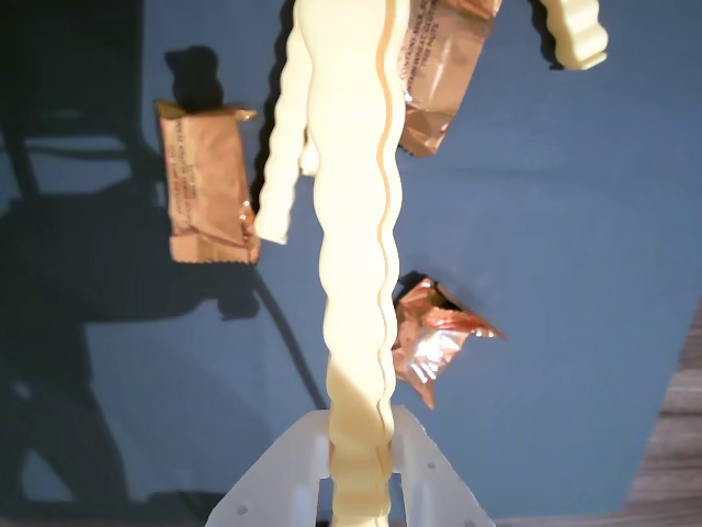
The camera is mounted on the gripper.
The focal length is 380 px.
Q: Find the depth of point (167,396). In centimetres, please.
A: 19.8 centimetres.
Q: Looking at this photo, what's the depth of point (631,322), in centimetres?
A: 17.7 centimetres.
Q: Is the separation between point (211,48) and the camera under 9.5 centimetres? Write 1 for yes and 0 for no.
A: 0
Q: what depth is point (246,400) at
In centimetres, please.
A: 20.1 centimetres.
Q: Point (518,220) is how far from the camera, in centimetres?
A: 16.1 centimetres.
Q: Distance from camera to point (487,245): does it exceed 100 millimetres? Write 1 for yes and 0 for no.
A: 1
